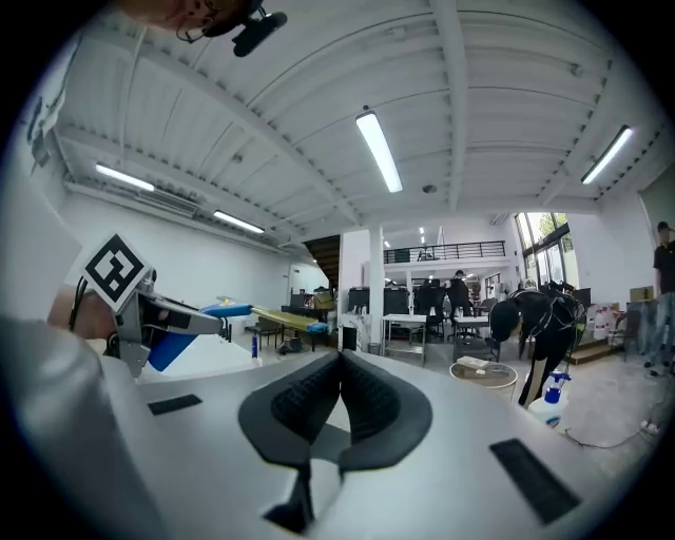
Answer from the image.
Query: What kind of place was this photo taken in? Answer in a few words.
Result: A large indoor workspace
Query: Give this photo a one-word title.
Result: Workshop
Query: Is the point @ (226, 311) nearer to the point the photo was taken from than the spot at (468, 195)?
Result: Yes
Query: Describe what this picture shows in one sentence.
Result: A fisheye view past a gripper's black jaws shows a bright white room with tables, chairs, a person bending over on the right, and another person standing at the far right edge.
